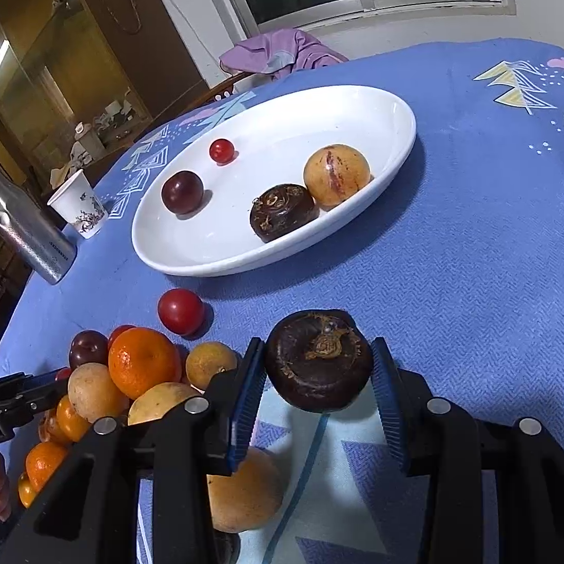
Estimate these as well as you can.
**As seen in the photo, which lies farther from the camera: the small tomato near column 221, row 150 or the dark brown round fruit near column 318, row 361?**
small tomato

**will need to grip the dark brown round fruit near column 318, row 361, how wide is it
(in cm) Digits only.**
3.9

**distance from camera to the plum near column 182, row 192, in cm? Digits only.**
25.4

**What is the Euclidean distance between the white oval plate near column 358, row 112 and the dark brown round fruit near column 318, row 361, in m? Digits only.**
0.249

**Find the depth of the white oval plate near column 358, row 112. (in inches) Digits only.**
10.9

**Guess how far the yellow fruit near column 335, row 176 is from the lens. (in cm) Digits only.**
18.8

